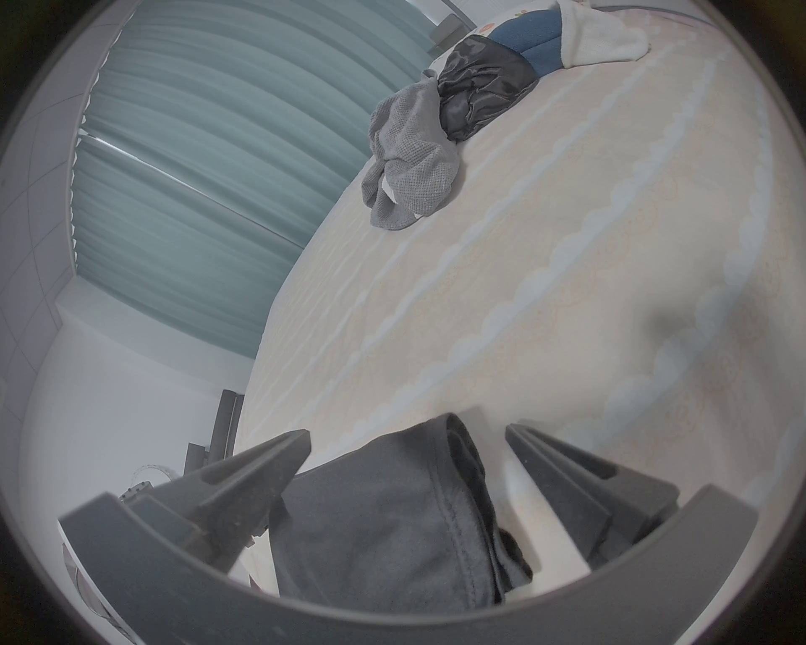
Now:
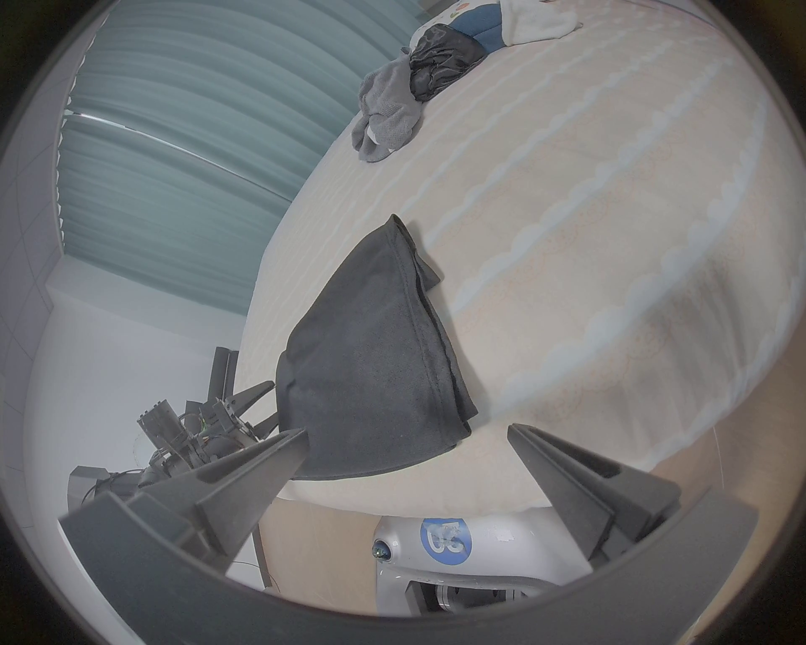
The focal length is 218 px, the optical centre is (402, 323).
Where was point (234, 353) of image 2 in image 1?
[241, 398]
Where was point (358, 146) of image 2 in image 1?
[370, 203]
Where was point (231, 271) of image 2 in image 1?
[240, 315]
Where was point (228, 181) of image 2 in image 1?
[238, 224]
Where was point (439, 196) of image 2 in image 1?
[541, 370]
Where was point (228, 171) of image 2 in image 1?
[238, 214]
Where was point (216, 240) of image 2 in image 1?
[226, 283]
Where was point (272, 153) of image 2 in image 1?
[283, 197]
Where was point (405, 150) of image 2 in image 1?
[443, 220]
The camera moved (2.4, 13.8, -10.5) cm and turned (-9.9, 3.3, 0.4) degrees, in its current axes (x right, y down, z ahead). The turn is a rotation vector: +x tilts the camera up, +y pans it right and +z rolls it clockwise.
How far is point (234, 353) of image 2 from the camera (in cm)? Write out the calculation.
Match in image 1: (241, 398)
Lens distortion: too large to triangulate
Estimated depth ≈ 208.7 cm
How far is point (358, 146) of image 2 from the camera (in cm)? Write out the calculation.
Match in image 1: (370, 203)
Lens distortion: too large to triangulate
Estimated depth ≈ 41.9 cm
